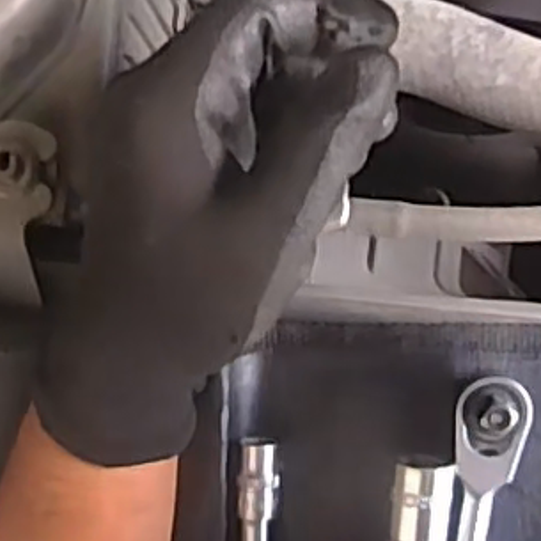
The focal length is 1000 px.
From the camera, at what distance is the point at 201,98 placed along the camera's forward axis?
0.972ft

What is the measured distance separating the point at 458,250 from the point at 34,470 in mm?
331

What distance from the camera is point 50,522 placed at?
31.9 centimetres

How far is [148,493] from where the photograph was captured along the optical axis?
339 mm

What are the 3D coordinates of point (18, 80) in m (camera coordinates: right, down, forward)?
(-0.091, -0.068, 0.369)

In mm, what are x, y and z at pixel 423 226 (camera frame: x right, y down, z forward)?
(57, -16, 381)

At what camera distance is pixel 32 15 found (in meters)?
0.356

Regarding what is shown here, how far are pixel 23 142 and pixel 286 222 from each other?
118 mm

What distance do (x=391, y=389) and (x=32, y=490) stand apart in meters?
0.134

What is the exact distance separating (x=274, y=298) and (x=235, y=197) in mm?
33

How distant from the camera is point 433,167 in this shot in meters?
1.080

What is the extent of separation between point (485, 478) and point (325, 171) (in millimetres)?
138

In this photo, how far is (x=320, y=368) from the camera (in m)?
0.374

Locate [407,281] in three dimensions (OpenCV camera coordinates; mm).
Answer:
(75, 6, 557)

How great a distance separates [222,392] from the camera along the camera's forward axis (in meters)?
0.364

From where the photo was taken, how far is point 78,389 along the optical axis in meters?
0.318

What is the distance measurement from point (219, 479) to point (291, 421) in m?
0.035

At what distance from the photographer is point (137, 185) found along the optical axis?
29.5cm
